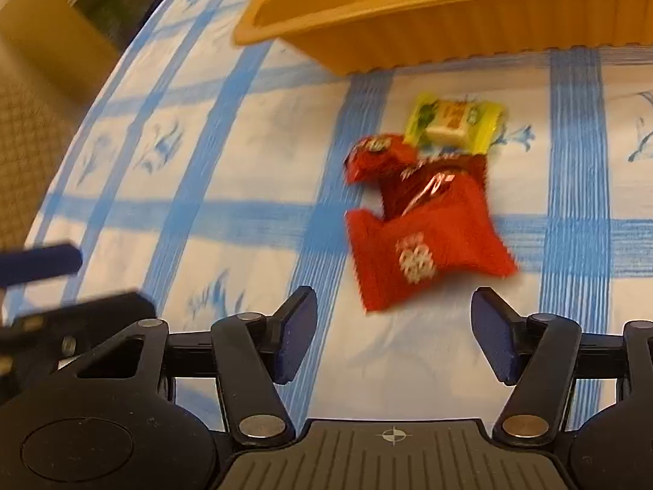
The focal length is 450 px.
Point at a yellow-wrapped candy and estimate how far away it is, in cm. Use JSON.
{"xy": [453, 125], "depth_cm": 21.7}
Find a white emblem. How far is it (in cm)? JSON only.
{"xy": [424, 257], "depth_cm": 17.6}
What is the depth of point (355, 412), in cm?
17.6
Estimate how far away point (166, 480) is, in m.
0.042
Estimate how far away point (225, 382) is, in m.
0.068
